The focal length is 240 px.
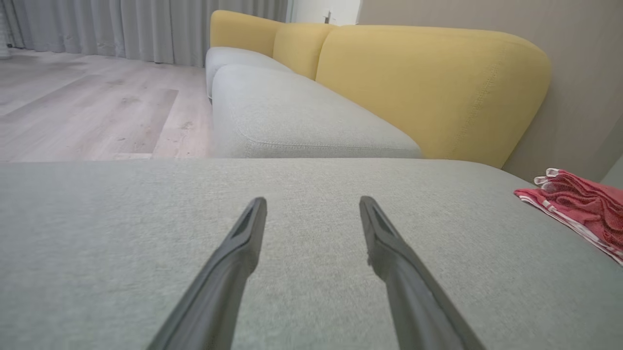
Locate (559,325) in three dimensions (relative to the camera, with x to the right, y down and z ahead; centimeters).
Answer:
(20.3, 11.5, 18.1)

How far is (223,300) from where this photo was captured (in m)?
0.063

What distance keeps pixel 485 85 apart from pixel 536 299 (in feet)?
1.989

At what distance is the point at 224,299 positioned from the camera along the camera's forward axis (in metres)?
0.063

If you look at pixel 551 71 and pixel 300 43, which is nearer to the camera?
pixel 551 71

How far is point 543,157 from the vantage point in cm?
71.1

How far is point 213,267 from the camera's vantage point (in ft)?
0.229

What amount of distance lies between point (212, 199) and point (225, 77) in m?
0.967

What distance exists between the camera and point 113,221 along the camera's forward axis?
7.45 inches

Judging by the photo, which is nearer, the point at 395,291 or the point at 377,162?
the point at 395,291

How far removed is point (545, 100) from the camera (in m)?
0.690

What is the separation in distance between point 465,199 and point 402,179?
0.090m

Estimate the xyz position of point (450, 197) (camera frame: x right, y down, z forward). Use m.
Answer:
(0.196, 0.016, 0.332)

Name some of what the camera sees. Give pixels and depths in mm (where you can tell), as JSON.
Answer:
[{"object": "garment", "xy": [578, 204]}, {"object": "yellow backrest", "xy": [428, 82], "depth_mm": 741}]

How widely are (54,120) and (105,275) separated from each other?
1.522m

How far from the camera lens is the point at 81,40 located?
248.0 cm

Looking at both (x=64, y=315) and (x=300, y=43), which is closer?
(x=64, y=315)

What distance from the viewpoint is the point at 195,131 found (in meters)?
1.286
